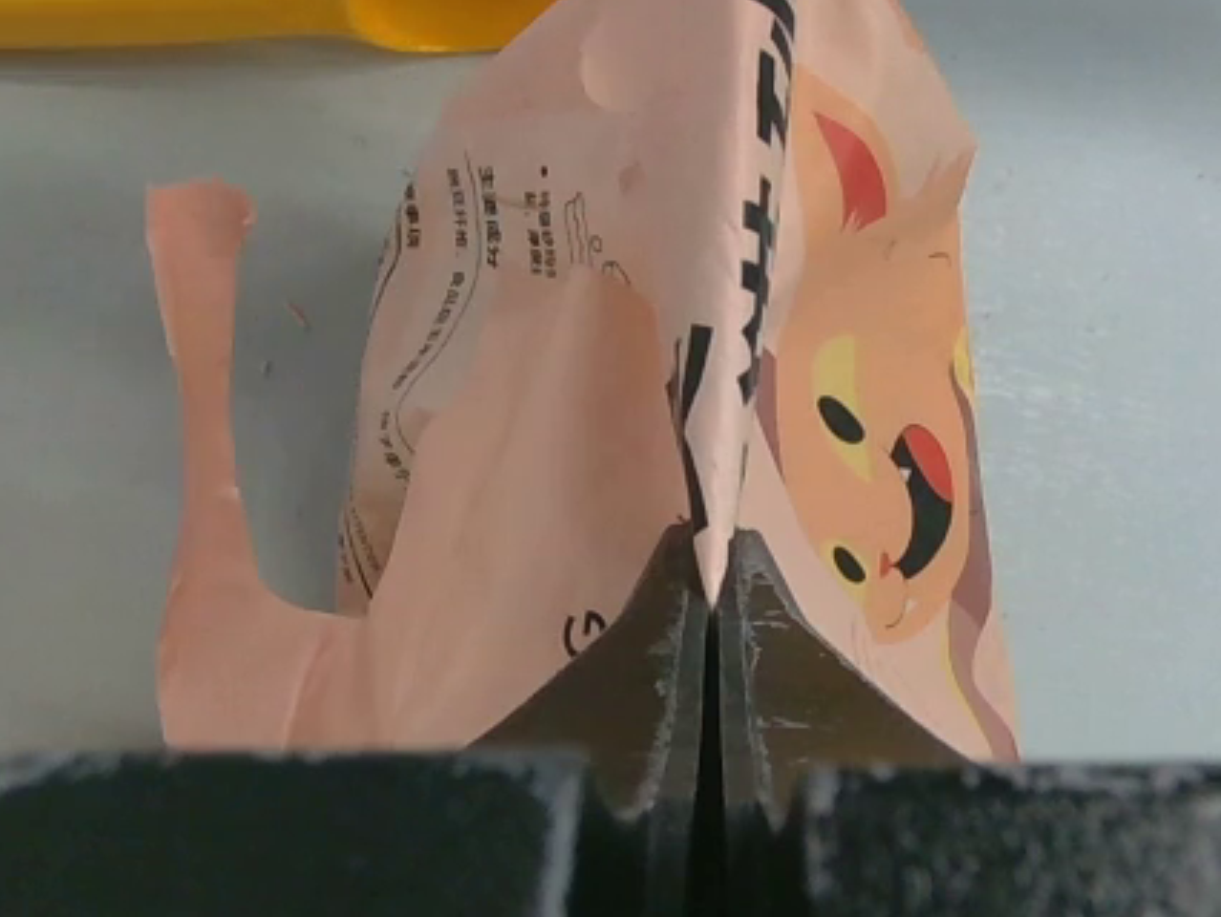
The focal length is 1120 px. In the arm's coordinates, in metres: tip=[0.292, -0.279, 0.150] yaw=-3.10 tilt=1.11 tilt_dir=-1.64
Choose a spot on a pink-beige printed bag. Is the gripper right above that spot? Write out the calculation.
Pink-beige printed bag: at (669, 296)
Where the gripper would land: (712, 537)
Gap right in the image ≈ -0.009 m
Gap up in the image ≈ 0.027 m
Image right, in the arm's axes = (cos(yaw), sin(yaw)) = (cos(-3.10), sin(-3.10)) = (-0.999, -0.042)
Image up, in the arm's axes = (-sin(yaw), cos(yaw)) = (0.042, -0.999)
Move = gap right × image right + gap up × image up = -0.009 × (-0.999, -0.042) + 0.027 × (0.042, -0.999) = (0.010, -0.027) m
Target = tip + move = (0.292, -0.279) + (0.010, -0.027) = (0.302, -0.306) m
Distance to move = √(0.010² + (-0.027)²) = 0.029 m
Lined up (within 0.02 m)? 0.029 ≥ 0.02, so no
